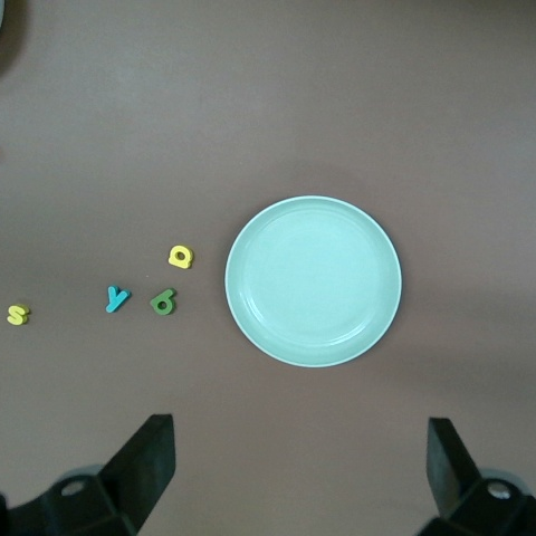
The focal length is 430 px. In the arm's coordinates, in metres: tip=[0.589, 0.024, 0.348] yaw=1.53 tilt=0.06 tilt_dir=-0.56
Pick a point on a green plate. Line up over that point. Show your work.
Green plate: at (314, 280)
Going straight down, the gripper lands at: (330, 270)
Offset right in the picture ~ -0.019 m
Offset up in the picture ~ -0.013 m
Picture right, in the arm's axes = (cos(yaw), sin(yaw)) = (cos(1.53), sin(1.53)) = (0.041, 0.999)
Picture up, in the arm's axes = (-sin(yaw), cos(yaw)) = (-0.999, 0.041)
Move = offset right * picture right + offset up * picture up = -0.019 * (0.041, 0.999) + (-0.013) * (-0.999, 0.041) = (0.012, -0.020) m
Target = tip + move = (0.589, 0.024) + (0.012, -0.020) = (0.601, 0.004) m
Length of the move = sqrt(0.012**2 + (-0.020)**2) = 0.023 m
Lined up to begin with (within 0.02 m)? 0.023 >= 0.02, so no
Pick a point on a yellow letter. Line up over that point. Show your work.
Yellow letter: at (180, 256)
Going straight down, the gripper lands at: (330, 270)
Offset right in the picture ~ -0.178 m
Offset up in the picture ~ 0.017 m
Picture right, in the arm's axes = (cos(yaw), sin(yaw)) = (cos(1.53), sin(1.53)) = (0.041, 0.999)
Picture up, in the arm's axes = (-sin(yaw), cos(yaw)) = (-0.999, 0.041)
Move = offset right * picture right + offset up * picture up = -0.178 * (0.041, 0.999) + 0.017 * (-0.999, 0.041) = (-0.024, -0.177) m
Target = tip + move = (0.589, 0.024) + (-0.024, -0.177) = (0.565, -0.153) m
Length of the move = sqrt((-0.024)**2 + (-0.177)**2) = 0.179 m
Lined up to begin with (within 0.02 m)? 0.179 >= 0.02, so no
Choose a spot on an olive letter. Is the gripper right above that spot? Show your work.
Olive letter: at (163, 302)
Going straight down, the gripper lands at: (330, 270)
Offset right in the picture ~ -0.200 m
Offset up in the picture ~ -0.037 m
Picture right, in the arm's axes = (cos(yaw), sin(yaw)) = (cos(1.53), sin(1.53)) = (0.041, 0.999)
Picture up, in the arm's axes = (-sin(yaw), cos(yaw)) = (-0.999, 0.041)
Move = offset right * picture right + offset up * picture up = -0.200 * (0.041, 0.999) + (-0.037) * (-0.999, 0.041) = (0.029, -0.201) m
Target = tip + move = (0.589, 0.024) + (0.029, -0.201) = (0.618, -0.177) m
Length of the move = sqrt(0.029**2 + (-0.201)**2) = 0.203 m
Lined up (within 0.02 m)? 0.203 >= 0.02, so no
